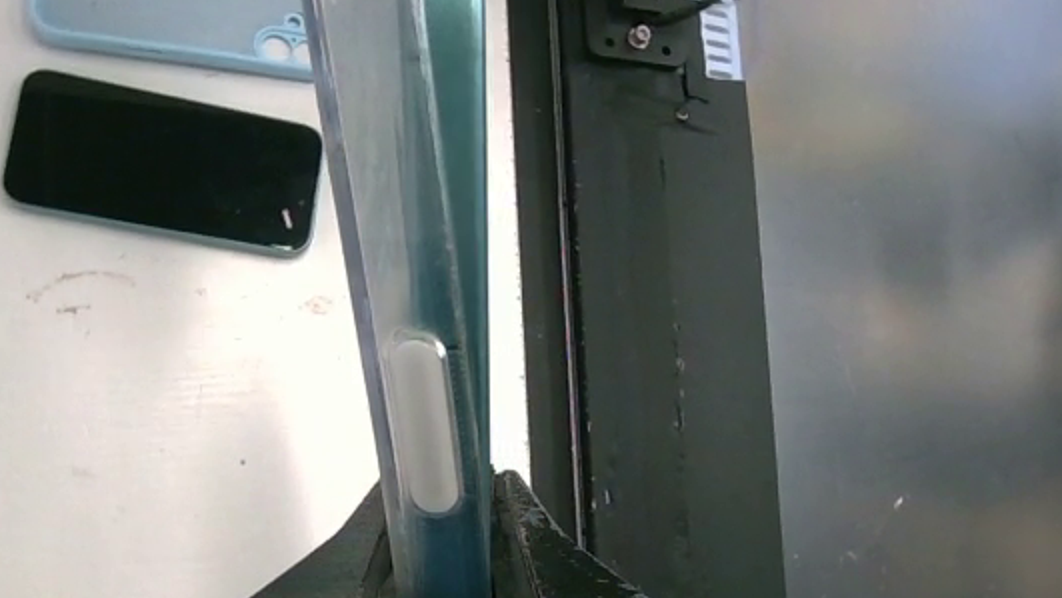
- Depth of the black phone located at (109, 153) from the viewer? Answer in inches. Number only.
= 14.9
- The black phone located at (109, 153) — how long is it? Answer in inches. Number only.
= 5.6
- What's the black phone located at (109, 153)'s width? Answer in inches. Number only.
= 2.7
